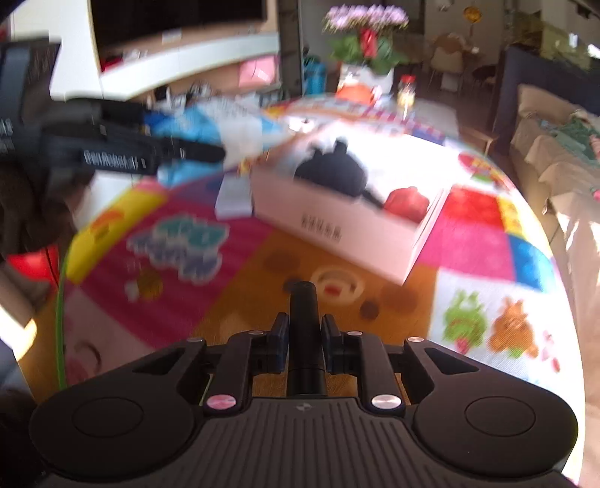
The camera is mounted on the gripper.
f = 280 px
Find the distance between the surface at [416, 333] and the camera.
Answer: 22.5 cm
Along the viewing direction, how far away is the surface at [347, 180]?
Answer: 31.0 cm
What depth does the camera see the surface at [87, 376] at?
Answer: 19.2 cm
